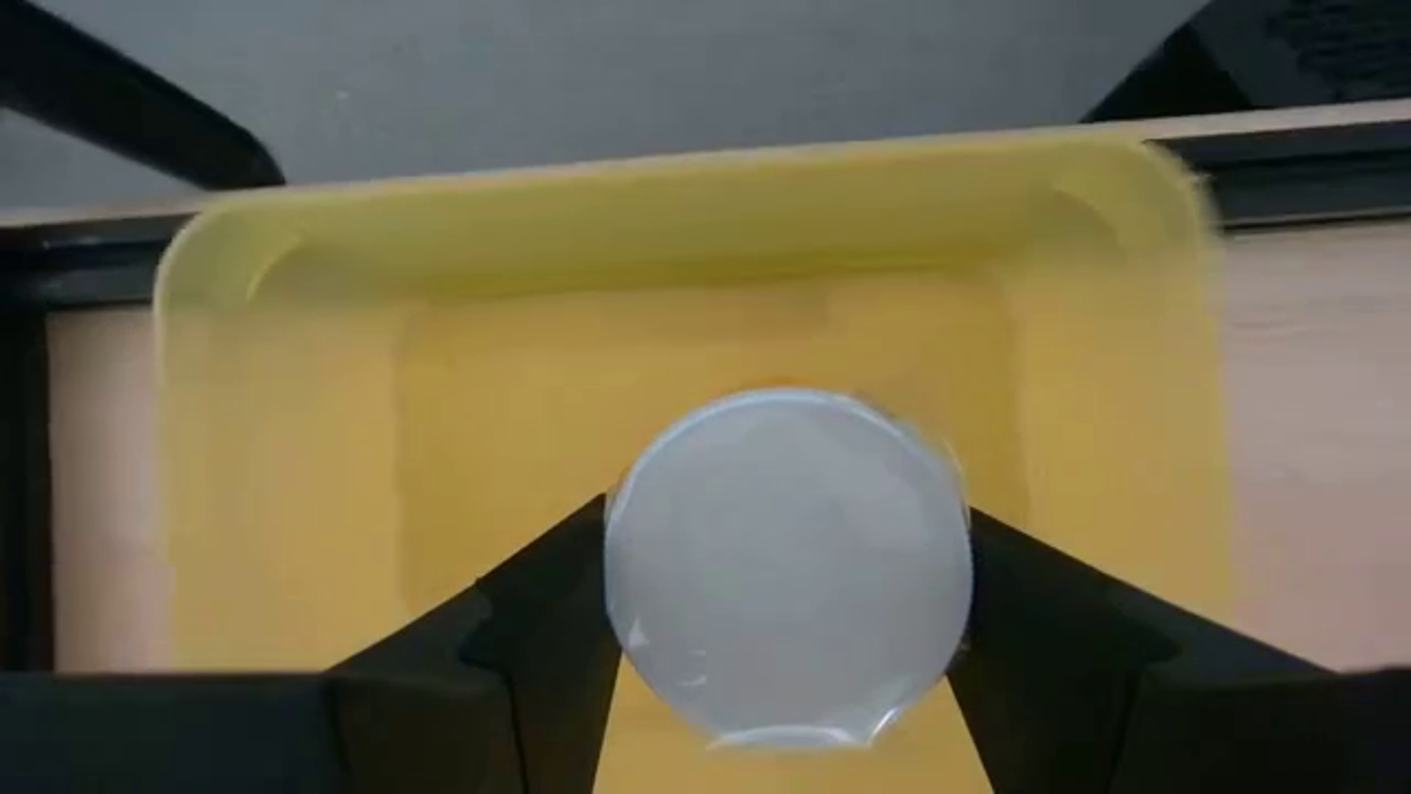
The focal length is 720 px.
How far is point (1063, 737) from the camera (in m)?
0.069
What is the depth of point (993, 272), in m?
0.178
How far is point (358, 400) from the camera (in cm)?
19.1
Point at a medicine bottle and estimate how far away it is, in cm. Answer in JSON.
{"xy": [788, 561], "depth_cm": 8.3}
